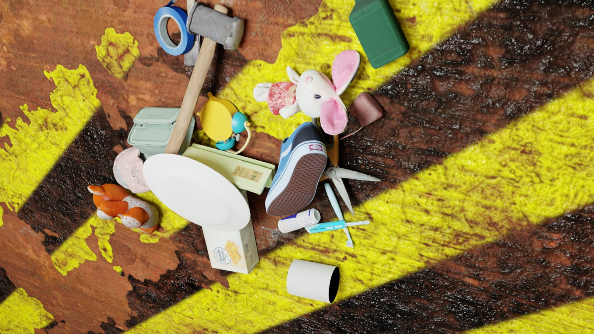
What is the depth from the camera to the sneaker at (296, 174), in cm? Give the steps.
Opposite edges: (309, 122), (282, 216)
Actual span across the line of sight ≈ 19.0 cm
Span in pixels = √((309 − 282)² + (216 − 122)²) = 98 px
Focal length ≈ 430 px
Distance from the camera = focal length × actual span ÷ span in pixels = 430 × 19.0 ÷ 98 = 83.4 cm
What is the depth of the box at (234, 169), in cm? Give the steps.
Opposite edges: (183, 153), (271, 181)
Actual span across the line of sight ≈ 19.0 cm
Span in pixels = √((271 − 183)² + (181 − 153)²) = 92 px
Distance from the camera = focal length × actual span ÷ span in pixels = 430 × 19.0 ÷ 92 = 88.8 cm
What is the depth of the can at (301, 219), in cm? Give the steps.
Opposite edges: (278, 228), (320, 214)
Actual span across the line of sight ≈ 9.5 cm
Span in pixels = √((320 − 278)² + (228 − 214)²) = 44 px
Distance from the camera = focal length × actual span ÷ span in pixels = 430 × 9.5 ÷ 44 = 92.8 cm
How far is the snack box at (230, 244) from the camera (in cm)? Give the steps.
Opposite edges: (206, 247), (257, 247)
Actual span across the line of sight ≈ 11.7 cm
Span in pixels = 257 − 206 = 51 px
Distance from the camera = focal length × actual span ÷ span in pixels = 430 × 11.7 ÷ 51 = 98.6 cm
